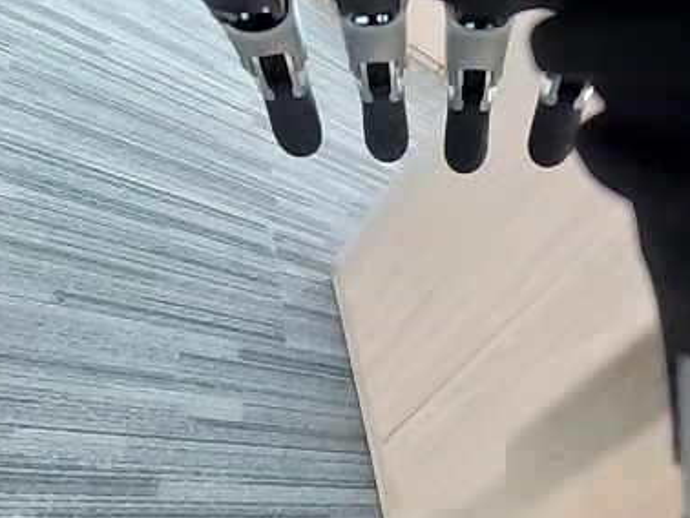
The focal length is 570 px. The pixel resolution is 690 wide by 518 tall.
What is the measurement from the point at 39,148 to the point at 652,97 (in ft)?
3.343

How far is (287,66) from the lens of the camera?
0.162m

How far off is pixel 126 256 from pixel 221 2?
0.844 meters

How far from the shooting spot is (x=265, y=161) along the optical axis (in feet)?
3.841

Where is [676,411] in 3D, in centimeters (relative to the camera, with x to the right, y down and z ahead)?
(4.8, 2.2, 7.9)

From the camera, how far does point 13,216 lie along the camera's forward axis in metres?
0.846

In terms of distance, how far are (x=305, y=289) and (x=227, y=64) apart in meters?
0.546

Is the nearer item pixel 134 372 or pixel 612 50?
pixel 612 50

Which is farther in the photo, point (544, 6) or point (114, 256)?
point (114, 256)

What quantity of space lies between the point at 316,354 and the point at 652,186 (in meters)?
0.931

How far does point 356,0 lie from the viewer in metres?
0.151

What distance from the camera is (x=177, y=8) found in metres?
1.290

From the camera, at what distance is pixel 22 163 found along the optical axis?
2.972ft

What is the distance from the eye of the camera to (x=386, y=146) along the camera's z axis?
0.228m

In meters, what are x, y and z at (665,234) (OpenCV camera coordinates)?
(0.037, -0.003, 0.063)

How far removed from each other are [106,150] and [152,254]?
0.208m

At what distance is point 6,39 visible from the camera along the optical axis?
3.383 ft

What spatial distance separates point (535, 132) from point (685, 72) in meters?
0.136

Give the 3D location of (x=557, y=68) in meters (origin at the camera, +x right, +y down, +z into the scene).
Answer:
(0.026, -0.023, 0.067)

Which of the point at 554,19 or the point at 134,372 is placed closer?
the point at 554,19

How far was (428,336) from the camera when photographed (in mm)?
822
